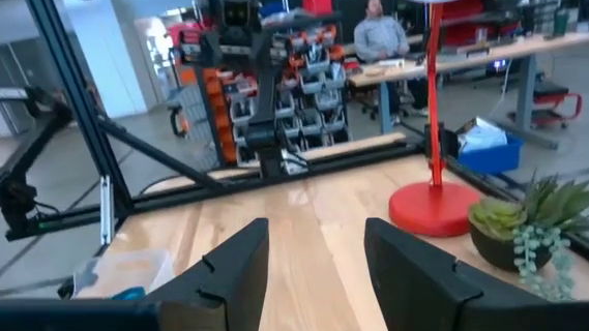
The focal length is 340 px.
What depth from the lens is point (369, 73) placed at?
2503 millimetres

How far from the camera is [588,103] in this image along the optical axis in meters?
3.296

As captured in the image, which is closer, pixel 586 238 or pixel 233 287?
pixel 233 287

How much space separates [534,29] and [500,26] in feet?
1.295

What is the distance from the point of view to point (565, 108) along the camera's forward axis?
3027 millimetres

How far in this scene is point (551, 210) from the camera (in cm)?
38.1

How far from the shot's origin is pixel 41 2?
0.605m

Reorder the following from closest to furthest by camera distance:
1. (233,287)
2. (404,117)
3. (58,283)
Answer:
(233,287) < (58,283) < (404,117)

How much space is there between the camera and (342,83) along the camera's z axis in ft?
7.678

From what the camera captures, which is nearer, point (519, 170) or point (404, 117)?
point (519, 170)

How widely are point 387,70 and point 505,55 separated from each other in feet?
2.609

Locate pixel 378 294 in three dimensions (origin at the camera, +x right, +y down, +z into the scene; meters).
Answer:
(0.024, 0.036, 0.094)

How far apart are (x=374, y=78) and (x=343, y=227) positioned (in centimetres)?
199.0

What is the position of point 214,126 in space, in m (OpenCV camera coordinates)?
(-0.651, -0.316, 2.713)

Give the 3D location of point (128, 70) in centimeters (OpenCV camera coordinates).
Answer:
(-252.7, -144.4, 501.7)

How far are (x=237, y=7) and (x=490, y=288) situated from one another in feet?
1.871

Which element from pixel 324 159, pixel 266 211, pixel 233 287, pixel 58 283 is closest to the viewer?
pixel 233 287

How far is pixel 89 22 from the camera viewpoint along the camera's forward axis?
4719 millimetres

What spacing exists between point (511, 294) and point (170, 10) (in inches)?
221.34

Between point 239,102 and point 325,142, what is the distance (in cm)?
69.4

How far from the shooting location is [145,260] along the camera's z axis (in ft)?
1.571

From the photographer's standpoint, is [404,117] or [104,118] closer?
[104,118]

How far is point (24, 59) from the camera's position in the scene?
4681 mm
